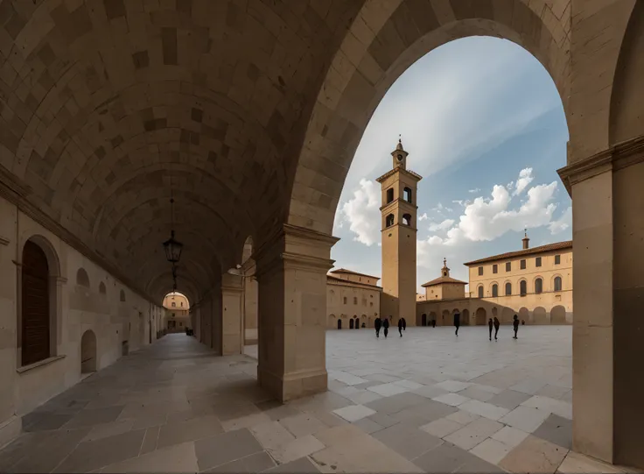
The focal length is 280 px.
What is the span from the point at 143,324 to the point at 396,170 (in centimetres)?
3789

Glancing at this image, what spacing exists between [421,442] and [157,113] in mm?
8075

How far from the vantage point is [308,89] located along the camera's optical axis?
208 inches

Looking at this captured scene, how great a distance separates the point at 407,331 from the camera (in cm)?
2873

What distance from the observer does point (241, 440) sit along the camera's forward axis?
12.6ft

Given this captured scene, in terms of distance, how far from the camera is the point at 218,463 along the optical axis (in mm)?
3264

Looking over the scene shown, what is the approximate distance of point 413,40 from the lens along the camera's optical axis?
187 inches

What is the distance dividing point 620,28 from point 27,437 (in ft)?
29.7

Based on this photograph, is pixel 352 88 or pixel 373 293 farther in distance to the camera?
pixel 373 293

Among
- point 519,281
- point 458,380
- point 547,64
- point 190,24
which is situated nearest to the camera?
point 547,64

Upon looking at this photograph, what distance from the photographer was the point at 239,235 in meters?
10.3

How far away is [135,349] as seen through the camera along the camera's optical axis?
15820mm

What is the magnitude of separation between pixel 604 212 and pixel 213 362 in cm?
1150

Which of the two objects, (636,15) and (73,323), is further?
(73,323)

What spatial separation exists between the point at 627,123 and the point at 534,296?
161 ft

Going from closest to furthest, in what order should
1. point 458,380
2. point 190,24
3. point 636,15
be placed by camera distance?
point 636,15 → point 190,24 → point 458,380

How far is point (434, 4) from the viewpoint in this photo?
425 cm

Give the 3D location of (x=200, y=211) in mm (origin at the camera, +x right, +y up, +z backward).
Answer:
(-4911, 1028, -11414)

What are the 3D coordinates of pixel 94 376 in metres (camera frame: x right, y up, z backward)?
(-6.88, -4.22, -8.54)

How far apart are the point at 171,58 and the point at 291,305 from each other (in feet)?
17.4

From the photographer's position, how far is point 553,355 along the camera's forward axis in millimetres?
10492

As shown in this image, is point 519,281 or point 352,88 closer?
point 352,88

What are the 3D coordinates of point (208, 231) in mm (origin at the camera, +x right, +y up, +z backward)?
(-5138, 238, -12773)
